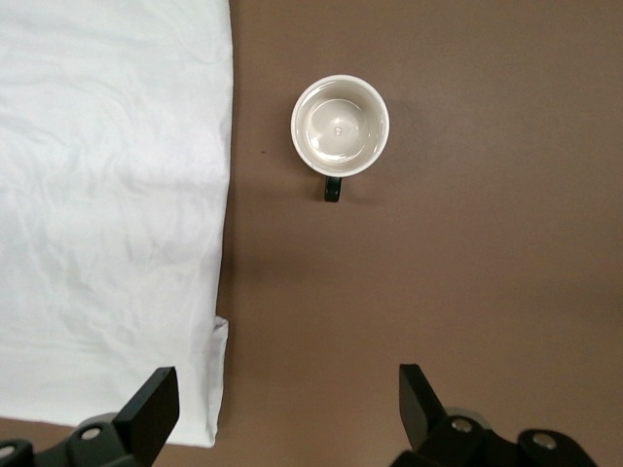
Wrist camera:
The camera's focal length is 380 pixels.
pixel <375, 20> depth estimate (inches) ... 16.4
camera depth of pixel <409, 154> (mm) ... 442
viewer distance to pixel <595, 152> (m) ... 0.425
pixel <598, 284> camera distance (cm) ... 45.4
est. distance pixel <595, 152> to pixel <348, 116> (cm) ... 28.4
